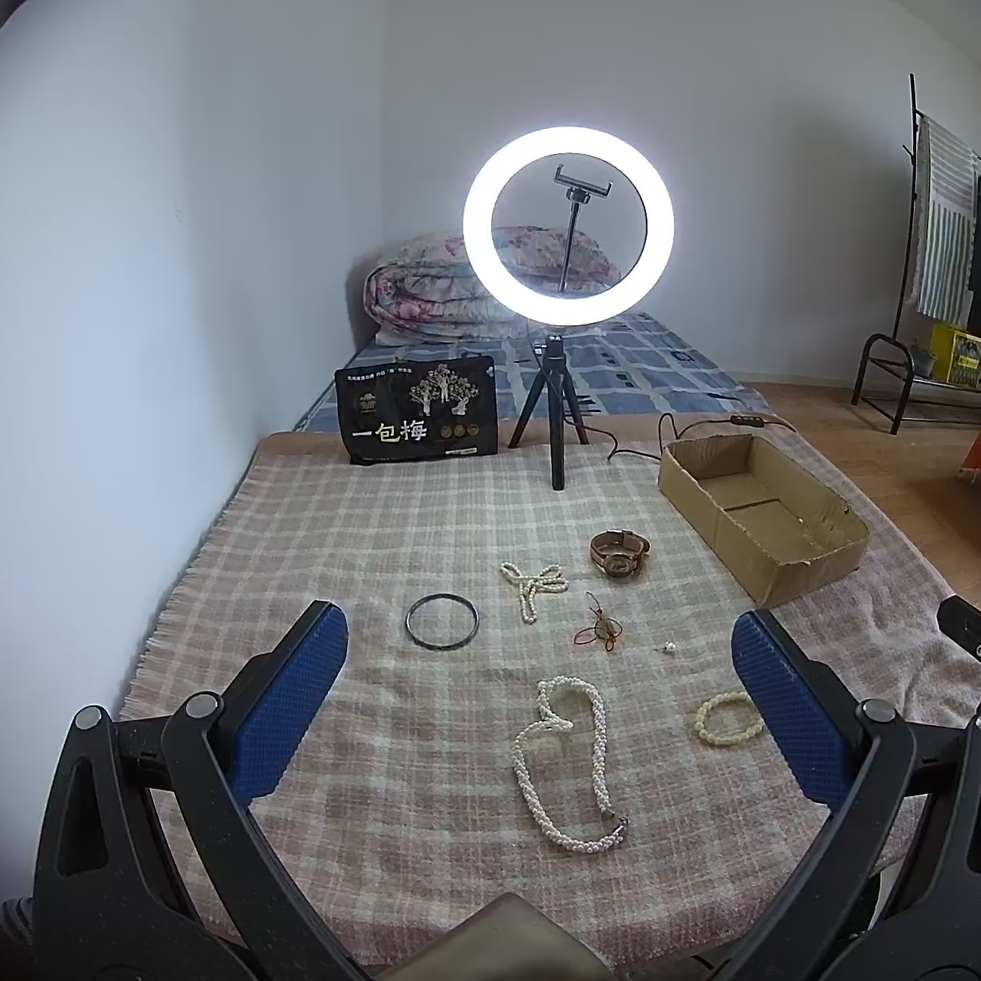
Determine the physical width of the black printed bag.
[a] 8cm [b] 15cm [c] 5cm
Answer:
[b]
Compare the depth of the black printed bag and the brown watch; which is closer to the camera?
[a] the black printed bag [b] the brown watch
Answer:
[b]
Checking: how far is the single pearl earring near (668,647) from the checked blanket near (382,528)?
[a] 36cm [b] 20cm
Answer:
[a]
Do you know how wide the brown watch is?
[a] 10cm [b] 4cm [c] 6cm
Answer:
[c]
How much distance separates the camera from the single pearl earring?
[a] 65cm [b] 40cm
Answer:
[b]
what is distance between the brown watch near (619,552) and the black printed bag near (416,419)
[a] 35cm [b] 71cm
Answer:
[a]
